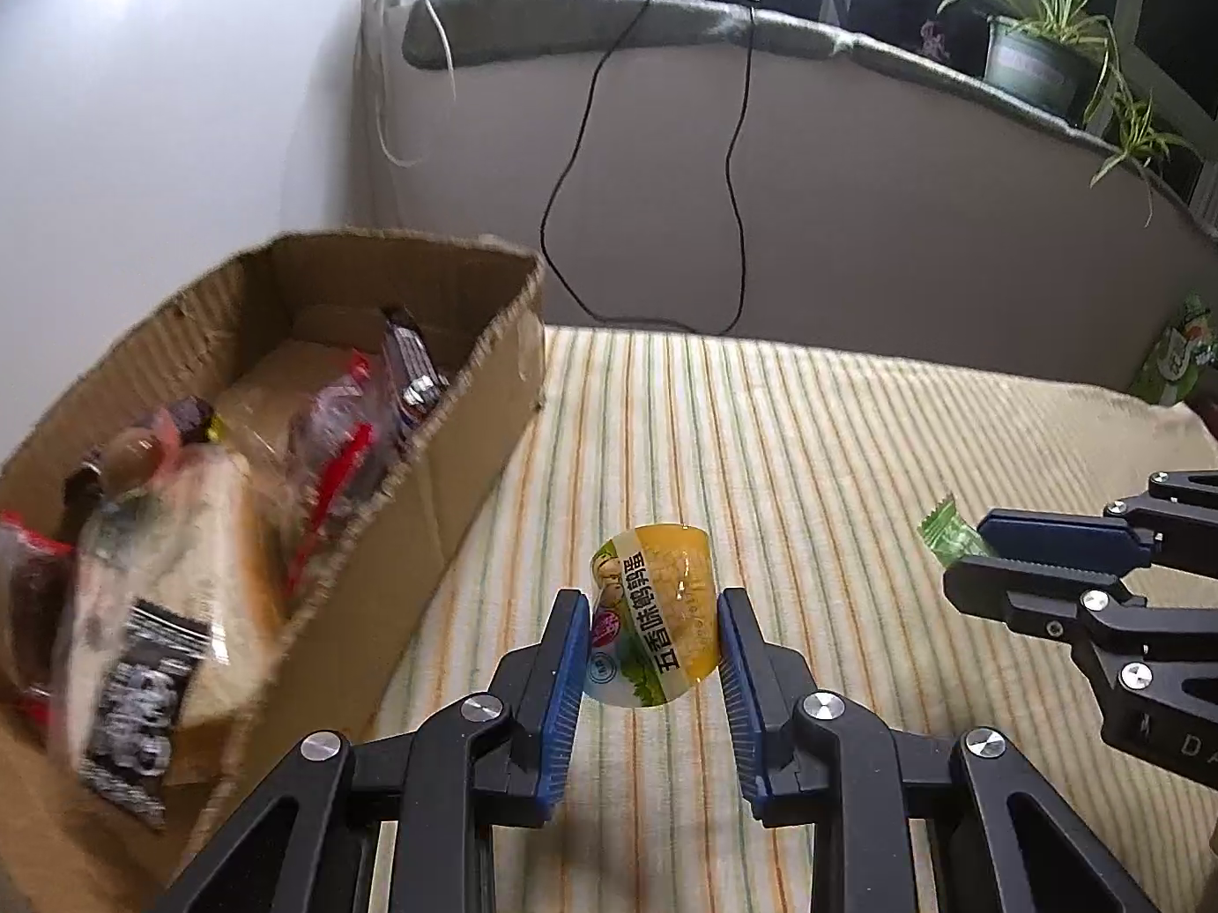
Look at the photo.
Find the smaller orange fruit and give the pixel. not in frame
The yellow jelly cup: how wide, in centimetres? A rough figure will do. 3 cm
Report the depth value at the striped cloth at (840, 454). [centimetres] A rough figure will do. 23 cm
